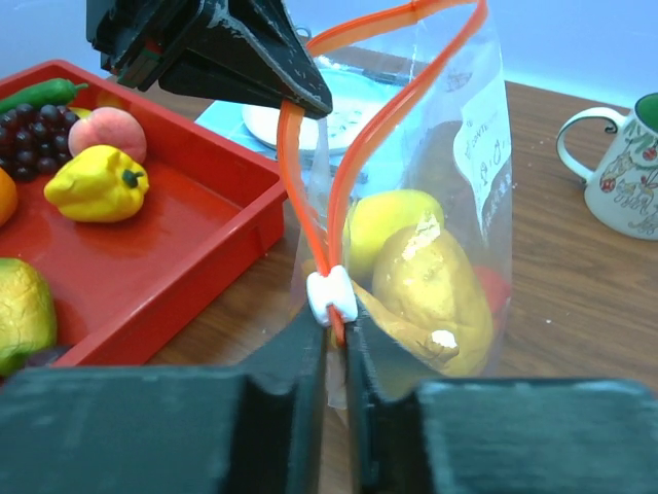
Query: Could you work out the distance between the point at (422, 371) and the point at (285, 37)?
[A] 5.5 centimetres
[B] 9.6 centimetres
[C] 16.7 centimetres
Result: C
Query: Say which is more distant from the camera: the point at (220, 235) or the point at (59, 136).
[A] the point at (220, 235)
[B] the point at (59, 136)
Result: B
Query: Which is farther out, the point at (29, 154) or the point at (285, 37)?
[A] the point at (29, 154)
[B] the point at (285, 37)
Result: A
